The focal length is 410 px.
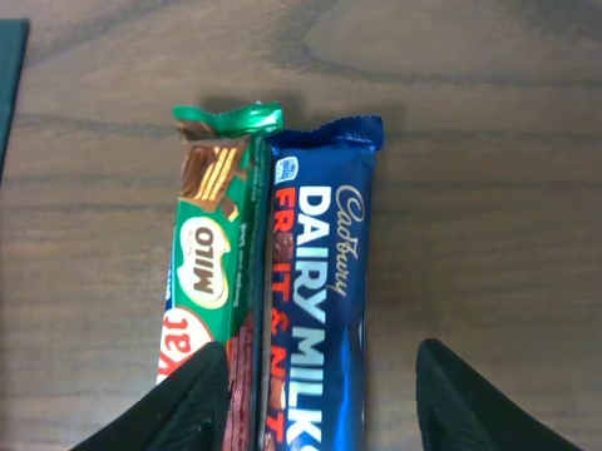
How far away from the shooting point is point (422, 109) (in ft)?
0.462

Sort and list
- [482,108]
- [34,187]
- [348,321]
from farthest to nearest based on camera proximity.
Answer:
[34,187], [482,108], [348,321]

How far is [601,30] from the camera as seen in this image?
0.134 m

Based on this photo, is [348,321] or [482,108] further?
[482,108]

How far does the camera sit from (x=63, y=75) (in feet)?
0.550

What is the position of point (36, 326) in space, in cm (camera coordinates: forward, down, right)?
(15.4, 3.8, -9.8)

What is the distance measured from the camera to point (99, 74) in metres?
0.165

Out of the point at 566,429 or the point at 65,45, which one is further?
the point at 65,45

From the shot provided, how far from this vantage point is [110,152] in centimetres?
15.9

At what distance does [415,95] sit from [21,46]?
0.533 feet

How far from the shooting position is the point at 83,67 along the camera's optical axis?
16.7 cm

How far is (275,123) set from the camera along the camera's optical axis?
0.134 m

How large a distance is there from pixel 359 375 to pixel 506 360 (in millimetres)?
48

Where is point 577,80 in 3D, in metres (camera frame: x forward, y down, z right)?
(0.133, -0.049, 0.094)

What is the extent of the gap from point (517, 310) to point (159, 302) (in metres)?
0.121

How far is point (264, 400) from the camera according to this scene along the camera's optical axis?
12.6 centimetres

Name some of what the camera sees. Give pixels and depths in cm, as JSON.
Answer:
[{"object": "blue Cadbury Dairy Milk bar", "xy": [321, 262], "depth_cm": 11.8}]
